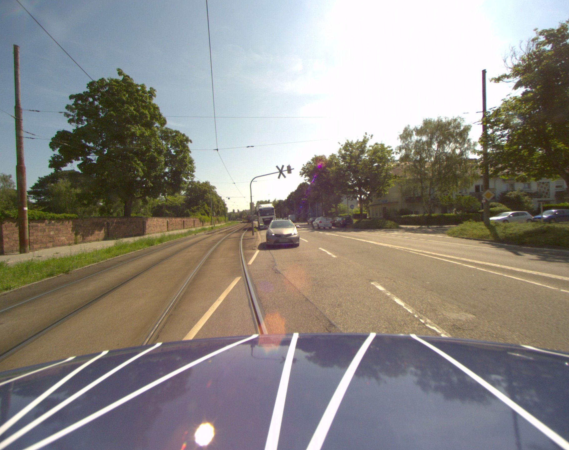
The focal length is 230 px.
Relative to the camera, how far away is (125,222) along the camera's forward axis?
22.9 meters

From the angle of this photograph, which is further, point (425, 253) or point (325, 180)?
point (325, 180)

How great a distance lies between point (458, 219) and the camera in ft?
85.9

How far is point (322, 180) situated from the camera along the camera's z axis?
3966 cm

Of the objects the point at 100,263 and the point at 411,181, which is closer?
the point at 100,263

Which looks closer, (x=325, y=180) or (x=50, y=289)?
(x=50, y=289)

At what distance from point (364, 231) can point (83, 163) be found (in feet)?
83.6

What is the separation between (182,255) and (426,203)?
113 ft

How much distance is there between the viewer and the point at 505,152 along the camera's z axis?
12.9 m

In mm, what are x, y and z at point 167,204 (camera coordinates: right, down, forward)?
(-37024, -6714, 74654)

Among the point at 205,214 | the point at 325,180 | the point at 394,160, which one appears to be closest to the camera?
the point at 394,160

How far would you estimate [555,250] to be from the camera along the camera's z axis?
859 cm

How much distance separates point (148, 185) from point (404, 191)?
32.7 meters

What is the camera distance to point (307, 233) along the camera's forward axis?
2297 cm

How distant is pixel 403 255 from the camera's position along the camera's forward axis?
28.9ft

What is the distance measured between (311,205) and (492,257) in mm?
60597

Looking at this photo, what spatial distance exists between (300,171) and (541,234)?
4318 cm

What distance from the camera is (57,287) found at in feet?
22.0

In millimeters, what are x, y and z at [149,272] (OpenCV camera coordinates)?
(-4516, 1579, 7992)

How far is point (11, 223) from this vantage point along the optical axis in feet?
39.5

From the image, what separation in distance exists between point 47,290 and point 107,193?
670 inches

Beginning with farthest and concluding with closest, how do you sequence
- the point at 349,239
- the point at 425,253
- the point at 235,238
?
1. the point at 235,238
2. the point at 349,239
3. the point at 425,253

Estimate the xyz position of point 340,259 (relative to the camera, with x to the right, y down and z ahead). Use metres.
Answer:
(2.19, 1.33, 8.73)
